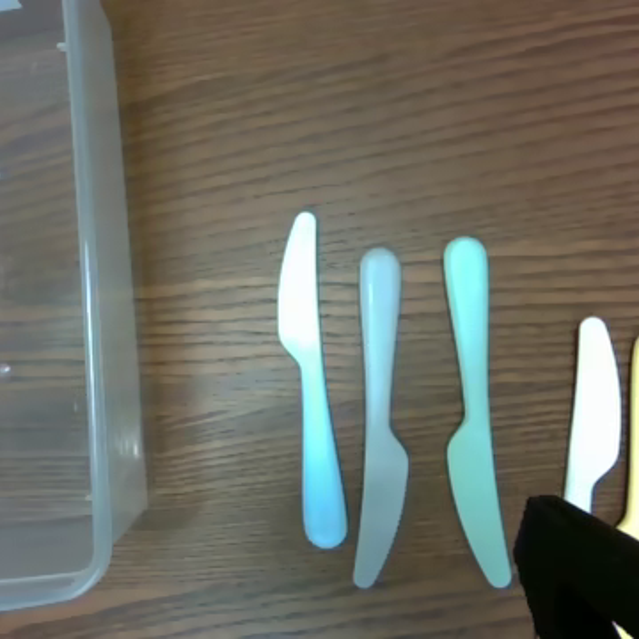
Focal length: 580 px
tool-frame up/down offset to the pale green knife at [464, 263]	Down: 2.9 cm.
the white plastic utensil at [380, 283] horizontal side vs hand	Right.
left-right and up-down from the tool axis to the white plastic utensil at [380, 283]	Right: 7.5 cm, then down: 4.0 cm.
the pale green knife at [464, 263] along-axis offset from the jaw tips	21.5 cm.
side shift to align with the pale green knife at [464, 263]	Right: 11.8 cm.
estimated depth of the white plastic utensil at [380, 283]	30.6 cm.
